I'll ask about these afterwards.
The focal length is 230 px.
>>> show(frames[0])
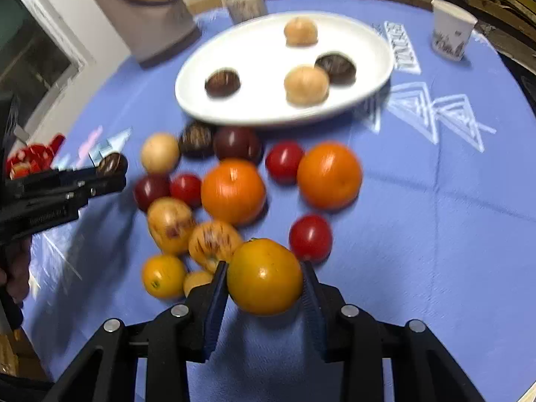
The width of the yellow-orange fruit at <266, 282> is 0.035 metres.
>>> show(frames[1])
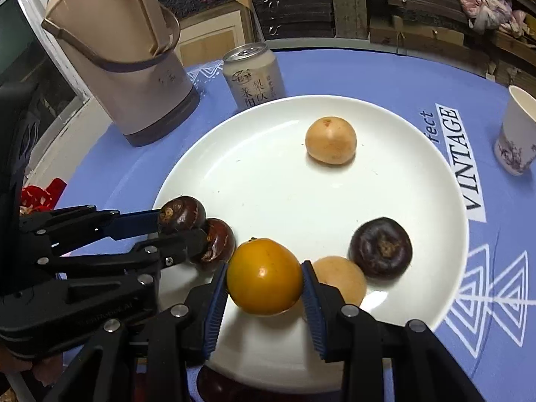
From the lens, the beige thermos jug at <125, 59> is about 0.215 metres away.
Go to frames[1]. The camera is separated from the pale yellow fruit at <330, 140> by 0.176 metres.
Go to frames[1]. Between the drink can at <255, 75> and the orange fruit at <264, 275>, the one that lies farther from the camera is the drink can.
